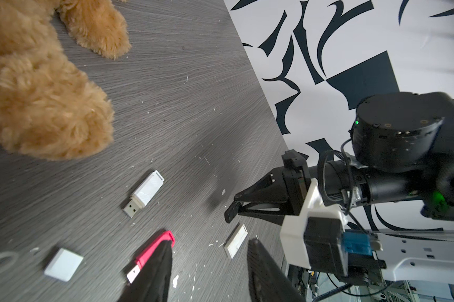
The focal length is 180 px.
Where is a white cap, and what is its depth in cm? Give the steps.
Location: (63, 263)
Endpoints: (52, 258), (74, 272)
Size in pixels = sqrt((74 - 52)^2 + (272 - 258)^2) = 26 px
Real size: about 1.9 cm
Distance = focal length * real size / size in pixels = 180 * 1.9 / 26 = 13.2 cm
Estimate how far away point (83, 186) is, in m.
0.158
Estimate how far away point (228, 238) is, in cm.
27.7
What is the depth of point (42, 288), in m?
0.125
